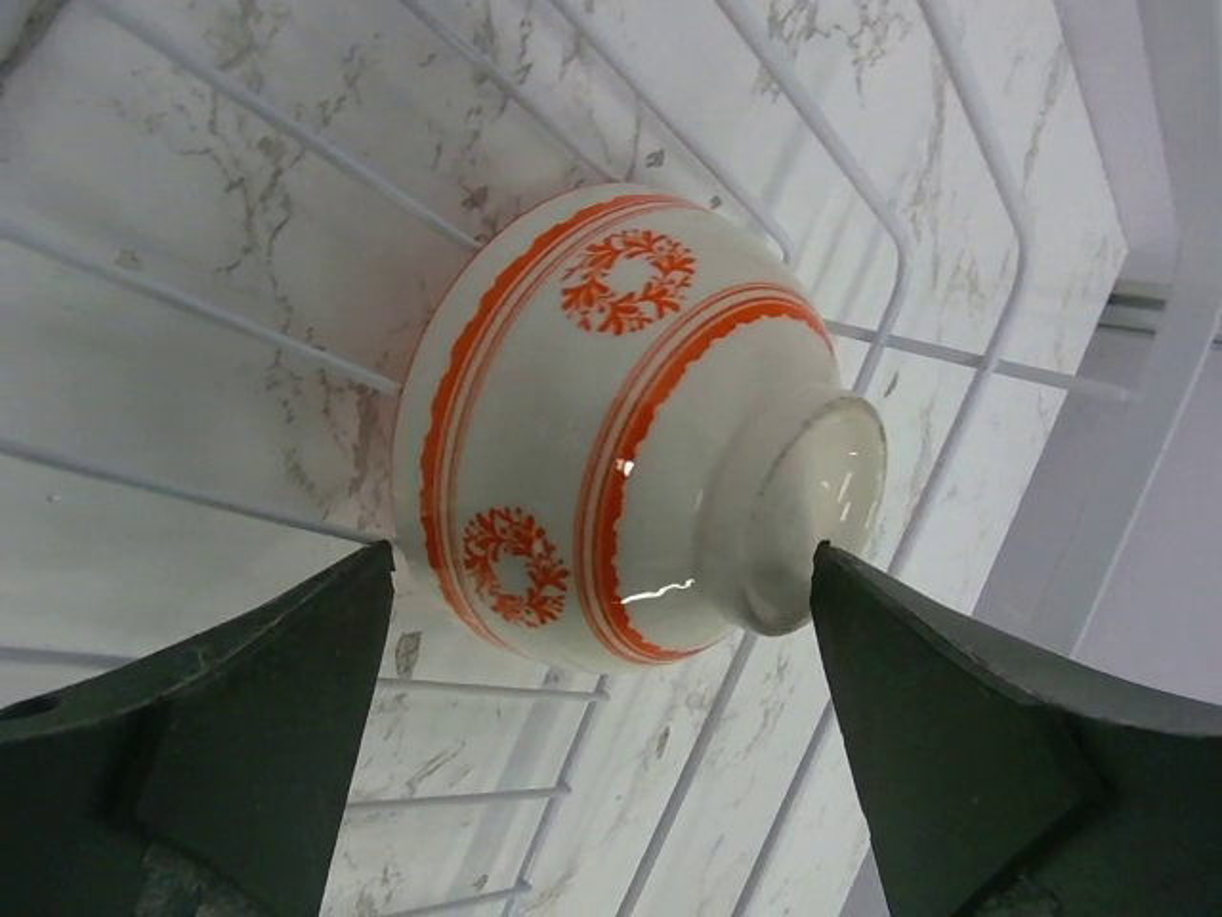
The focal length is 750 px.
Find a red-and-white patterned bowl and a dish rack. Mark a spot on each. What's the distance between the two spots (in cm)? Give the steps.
Red-and-white patterned bowl: at (634, 447), depth ≈ 12.5 cm
Dish rack: at (1142, 447), depth ≈ 16.3 cm
Difference across the image ≈ 11.3 cm
Depth difference = 16.3 - 12.5 = 3.8 cm
Total distance = √(difference across the image² + depth difference²) = √(11.3² + 3.8²) = 11.9 cm
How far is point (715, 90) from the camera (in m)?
0.202
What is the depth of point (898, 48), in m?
0.251
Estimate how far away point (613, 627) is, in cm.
13.5
